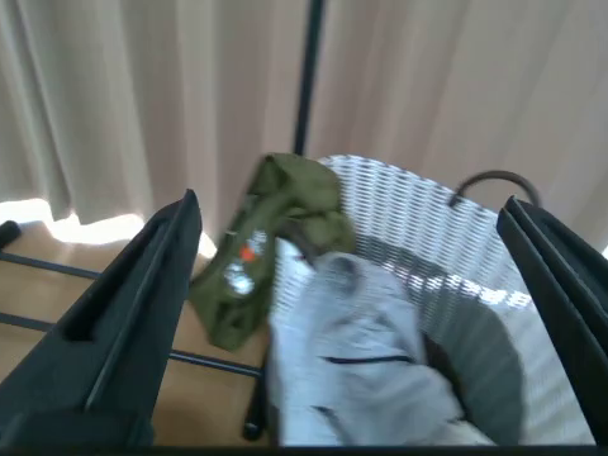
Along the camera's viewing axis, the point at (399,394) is 34cm out.
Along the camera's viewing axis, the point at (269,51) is 80cm out.
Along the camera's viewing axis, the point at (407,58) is 82cm out.
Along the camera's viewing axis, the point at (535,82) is 80cm out.
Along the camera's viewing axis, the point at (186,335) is 88cm out.
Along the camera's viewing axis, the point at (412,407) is 33cm out.
